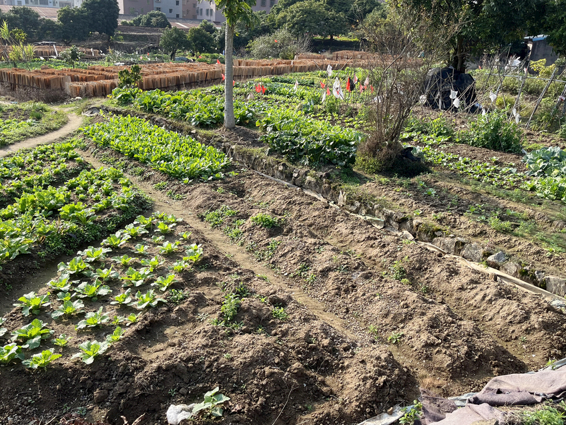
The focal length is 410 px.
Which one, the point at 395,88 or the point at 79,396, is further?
the point at 395,88

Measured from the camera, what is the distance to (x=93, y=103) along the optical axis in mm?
14578

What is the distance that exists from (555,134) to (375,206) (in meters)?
7.16

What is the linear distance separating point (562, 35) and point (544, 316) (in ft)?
37.7

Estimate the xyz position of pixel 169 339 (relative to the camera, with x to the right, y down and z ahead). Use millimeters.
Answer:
(-1165, 1308, 4234)

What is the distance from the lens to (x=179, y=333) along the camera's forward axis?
4329mm

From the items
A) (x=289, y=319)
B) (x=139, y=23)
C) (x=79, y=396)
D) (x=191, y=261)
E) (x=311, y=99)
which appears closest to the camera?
(x=79, y=396)

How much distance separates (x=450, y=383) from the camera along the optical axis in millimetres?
4132

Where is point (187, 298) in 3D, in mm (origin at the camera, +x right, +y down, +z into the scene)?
(-1122, 1003, 4815)

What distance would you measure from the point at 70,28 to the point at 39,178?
4296 centimetres

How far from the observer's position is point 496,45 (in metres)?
13.8

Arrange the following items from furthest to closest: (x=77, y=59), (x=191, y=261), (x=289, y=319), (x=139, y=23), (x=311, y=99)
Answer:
(x=139, y=23) > (x=77, y=59) > (x=311, y=99) > (x=191, y=261) > (x=289, y=319)

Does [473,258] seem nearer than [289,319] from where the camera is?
No

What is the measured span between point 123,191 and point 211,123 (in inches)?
187

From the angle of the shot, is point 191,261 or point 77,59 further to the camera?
point 77,59

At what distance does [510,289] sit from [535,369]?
1065 millimetres

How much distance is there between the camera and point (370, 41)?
27.0 ft

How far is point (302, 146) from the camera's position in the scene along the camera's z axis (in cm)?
892

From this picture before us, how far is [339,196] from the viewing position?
7.57 m

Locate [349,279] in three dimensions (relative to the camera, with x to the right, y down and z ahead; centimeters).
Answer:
(88, 89, 550)

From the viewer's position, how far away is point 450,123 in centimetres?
1108

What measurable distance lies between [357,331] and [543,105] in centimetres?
1089

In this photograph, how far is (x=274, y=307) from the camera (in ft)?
15.9
